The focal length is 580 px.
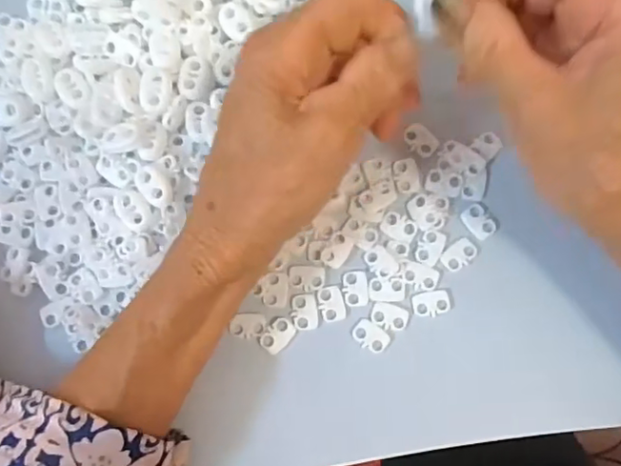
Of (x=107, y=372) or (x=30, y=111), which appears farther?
(x=30, y=111)

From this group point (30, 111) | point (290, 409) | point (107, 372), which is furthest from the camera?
point (30, 111)

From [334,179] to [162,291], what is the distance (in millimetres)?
83

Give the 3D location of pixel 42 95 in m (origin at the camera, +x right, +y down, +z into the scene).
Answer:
(-0.135, -0.066, 0.318)

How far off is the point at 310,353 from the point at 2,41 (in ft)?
0.751

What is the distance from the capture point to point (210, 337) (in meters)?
0.250

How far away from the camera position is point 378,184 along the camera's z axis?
0.303m

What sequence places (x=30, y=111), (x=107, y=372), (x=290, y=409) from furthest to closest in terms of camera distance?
(x=30, y=111)
(x=290, y=409)
(x=107, y=372)

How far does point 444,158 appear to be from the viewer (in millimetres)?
304

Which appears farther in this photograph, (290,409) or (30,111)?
(30,111)

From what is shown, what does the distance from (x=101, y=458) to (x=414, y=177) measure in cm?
19.8

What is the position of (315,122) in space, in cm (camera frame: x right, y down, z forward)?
(0.3, -3.9, 22.7)

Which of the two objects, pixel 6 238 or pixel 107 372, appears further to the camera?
pixel 6 238

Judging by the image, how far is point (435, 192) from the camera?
0.301m

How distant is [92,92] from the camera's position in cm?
31.2

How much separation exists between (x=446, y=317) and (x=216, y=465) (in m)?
0.134

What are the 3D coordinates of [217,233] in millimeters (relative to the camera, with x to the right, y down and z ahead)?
(-36, 2, 234)

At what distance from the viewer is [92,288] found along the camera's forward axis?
293 mm

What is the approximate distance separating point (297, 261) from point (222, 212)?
2.81 inches

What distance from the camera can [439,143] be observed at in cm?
30.8

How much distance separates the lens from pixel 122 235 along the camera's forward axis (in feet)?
0.973

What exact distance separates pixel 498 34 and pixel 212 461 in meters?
0.219

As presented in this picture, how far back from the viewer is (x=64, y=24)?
1.072ft
